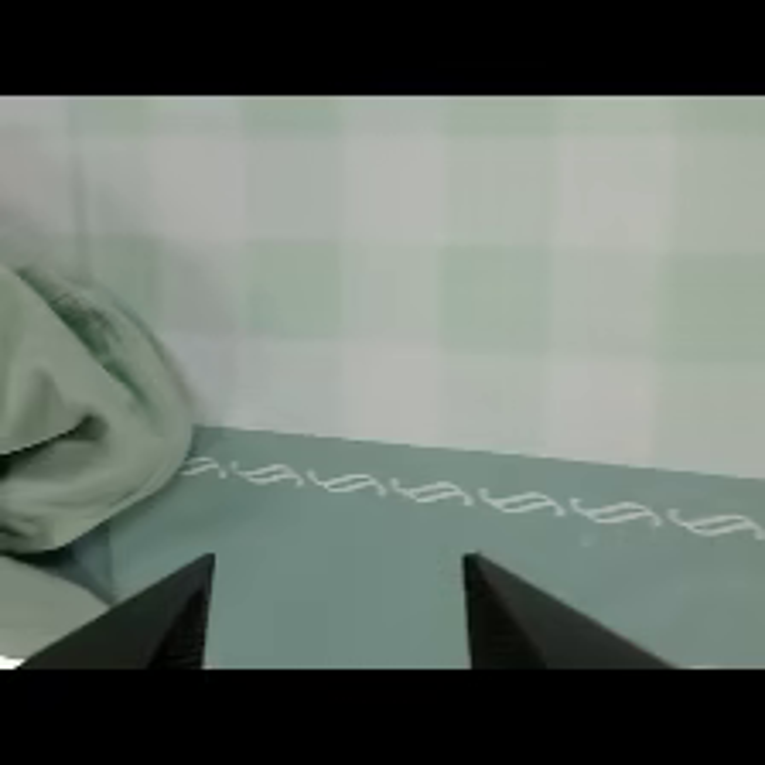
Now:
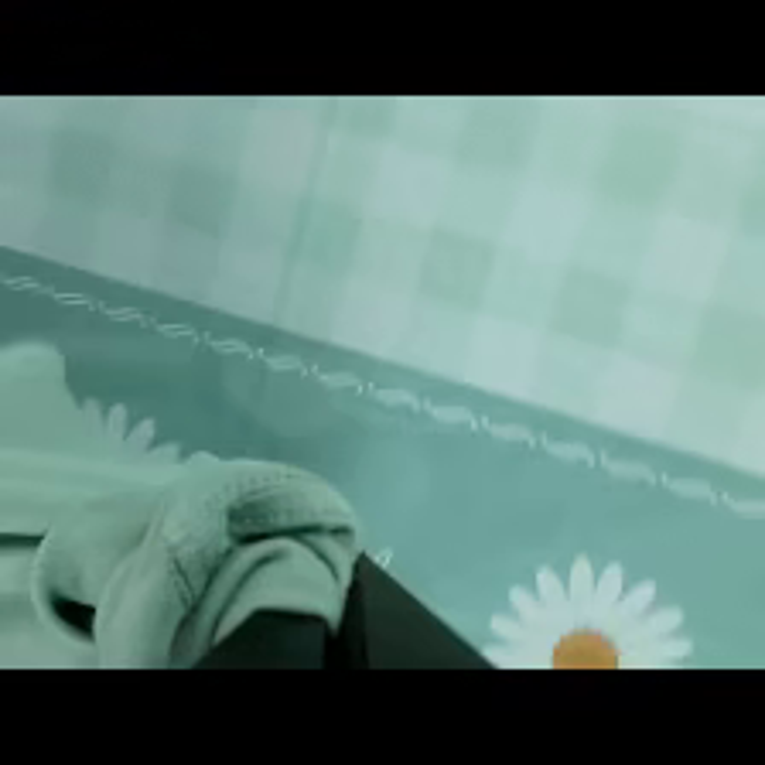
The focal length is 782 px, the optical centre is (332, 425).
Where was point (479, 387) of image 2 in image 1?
[413, 444]
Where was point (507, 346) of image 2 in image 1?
[438, 380]
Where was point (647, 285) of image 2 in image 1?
[624, 250]
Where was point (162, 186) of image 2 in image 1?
out of view
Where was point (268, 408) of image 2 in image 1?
[151, 516]
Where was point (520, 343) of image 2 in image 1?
[456, 372]
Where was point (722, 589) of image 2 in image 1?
out of view
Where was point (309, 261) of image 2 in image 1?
[154, 316]
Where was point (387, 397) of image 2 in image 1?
[294, 478]
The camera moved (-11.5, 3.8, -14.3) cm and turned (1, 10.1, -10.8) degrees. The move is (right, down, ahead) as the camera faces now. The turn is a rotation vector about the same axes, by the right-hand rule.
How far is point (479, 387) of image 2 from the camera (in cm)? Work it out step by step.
In image 1: (413, 444)
Lens distortion: small
Without the rotation = (413, 444) rotated by (-1, -10.1, 10.8) degrees = (269, 459)
Shift in x = 269 - 479 = -210 px
Pixels from centre = 269 - 332 = -63 px
Depth = (focal length · move right - pixels from centre · move ahead) / shift = (782 · (-11.5) - (-63) · (-14.3)) / (-210) = (-8993 - 900.9) / (-210) = -9893.9 / (-210) = 47.1 cm
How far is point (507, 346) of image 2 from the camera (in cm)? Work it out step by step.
In image 1: (438, 380)
Lens distortion: small
Without the rotation = (438, 380) rotated by (-1, -10.1, 10.8) degrees = (305, 402)
Shift in x = 305 - 507 = -202 px
Pixels from centre = 305 - 332 = -27 px
Depth = (focal length · move right - pixels from centre · move ahead) / shift = (782 · (-11.5) - (-27) · (-14.3)) / (-202) = (-8993 - 386.1) / (-202) = -9379.1 / (-202) = 46.4 cm
